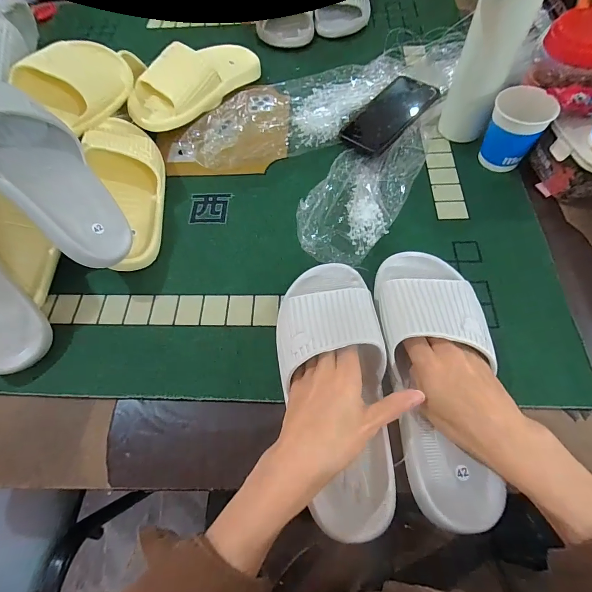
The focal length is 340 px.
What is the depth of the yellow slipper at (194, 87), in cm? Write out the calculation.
Edges: (132, 120), (244, 47)
True size parallel to the image plane ≈ 21.2 cm
Apparent size = √((244 − 132)² + (120 − 47)²) = 134 px
Depth = focal length × true size ÷ apparent size = 340 × 21.2 ÷ 134 = 53.8 cm
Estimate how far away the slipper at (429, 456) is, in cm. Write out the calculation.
Edges: (422, 253), (473, 533)
True size parallel to the image plane ≈ 27.0 cm
Apparent size = √((473 − 422)² + (533 − 253)²) = 285 px
Depth = focal length × true size ÷ apparent size = 340 × 27.0 ÷ 285 = 32.2 cm
